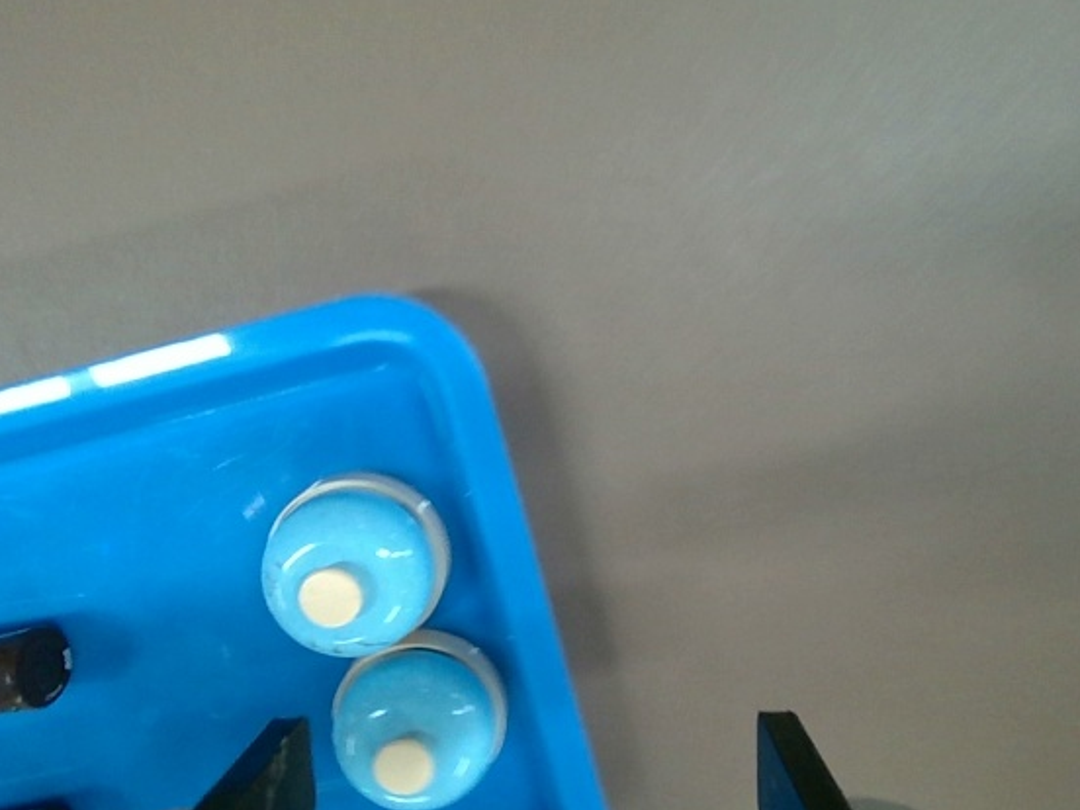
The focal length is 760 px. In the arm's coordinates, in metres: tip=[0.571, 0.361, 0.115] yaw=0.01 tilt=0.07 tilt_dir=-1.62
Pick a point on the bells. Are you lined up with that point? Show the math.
Bells: pixel (353, 566)
Going straight down, the gripper lands at: (552, 552)
Error right in the image ≈ -0.063 m
Error up in the image ≈ 0.010 m
Image right, in the arm's axes = (cos(yaw), sin(yaw)) = (cos(0.01), sin(0.01)) = (1.000, 0.010)
Image up, in the arm's axes = (-sin(yaw), cos(yaw)) = (-0.010, 1.000)
Move = error right × image right + error up × image up = -0.063 × (1.000, 0.010) + 0.010 × (-0.010, 1.000) = (-0.063, 0.009) m
New position = tip + move = (0.571, 0.361) + (-0.063, 0.009) = (0.508, 0.370) m
Length of the move = √((-0.063)² + 0.009²) = 0.064 m
Lined up (within 0.02 m)? 0.064 ≥ 0.02, so no
